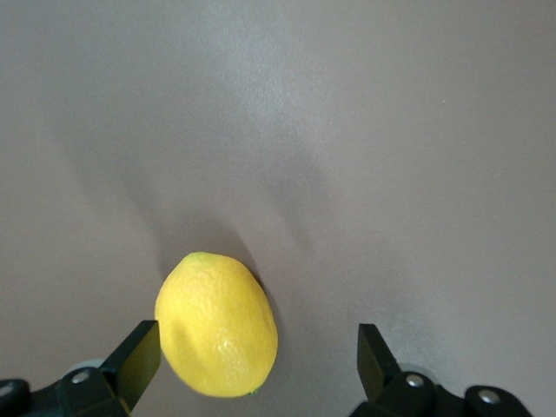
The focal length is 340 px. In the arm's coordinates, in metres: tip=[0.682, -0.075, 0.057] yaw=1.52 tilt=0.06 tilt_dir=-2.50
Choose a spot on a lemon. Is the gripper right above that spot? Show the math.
Lemon: at (217, 324)
Going straight down, the gripper lands at: (263, 322)
Gap right in the image: about -0.021 m
Gap up in the image: about 0.006 m
Image right, in the arm's axes = (cos(yaw), sin(yaw)) = (cos(1.52), sin(1.52)) = (0.051, 0.999)
Image up, in the arm's axes = (-sin(yaw), cos(yaw)) = (-0.999, 0.051)
Move = gap right * image right + gap up * image up = -0.021 * (0.051, 0.999) + 0.006 * (-0.999, 0.051) = (-0.007, -0.021) m
New position = tip + move = (0.682, -0.075) + (-0.007, -0.021) = (0.675, -0.096) m
Length of the move = sqrt((-0.007)^2 + (-0.021)^2) = 0.022 m
Lined up (within 0.02 m)? 0.022 >= 0.02, so no
